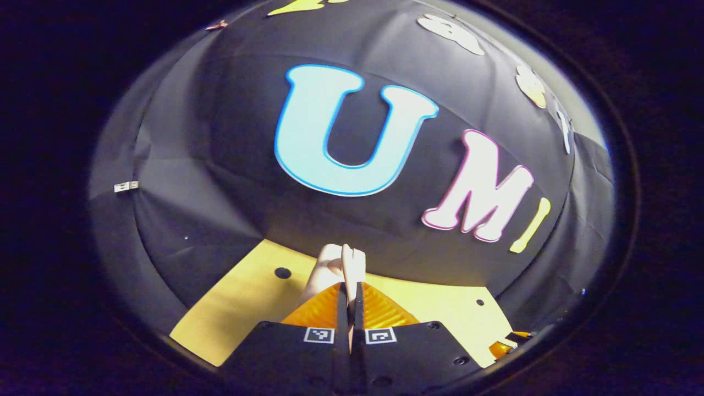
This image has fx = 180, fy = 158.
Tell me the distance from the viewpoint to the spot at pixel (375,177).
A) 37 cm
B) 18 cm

A

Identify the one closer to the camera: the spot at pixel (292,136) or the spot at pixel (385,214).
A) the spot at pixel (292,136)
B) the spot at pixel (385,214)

A

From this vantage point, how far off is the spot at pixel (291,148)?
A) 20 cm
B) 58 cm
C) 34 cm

C

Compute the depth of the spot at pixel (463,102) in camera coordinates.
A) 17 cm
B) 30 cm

B

